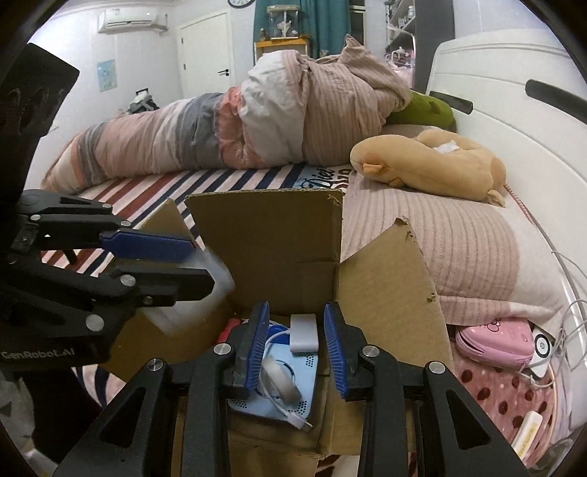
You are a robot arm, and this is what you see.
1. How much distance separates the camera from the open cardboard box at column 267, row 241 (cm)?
In camera coordinates, the open cardboard box at column 267, row 241 has a depth of 18.9 centimetres.
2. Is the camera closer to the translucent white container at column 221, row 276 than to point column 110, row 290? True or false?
false
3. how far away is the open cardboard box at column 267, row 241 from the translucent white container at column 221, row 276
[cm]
Taking depth into account, the translucent white container at column 221, row 276 and the open cardboard box at column 267, row 241 are 6.1 centimetres apart.
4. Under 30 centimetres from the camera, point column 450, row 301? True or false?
true
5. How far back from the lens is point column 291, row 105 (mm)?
The depth of point column 291, row 105 is 451 millimetres.
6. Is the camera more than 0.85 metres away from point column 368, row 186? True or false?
false
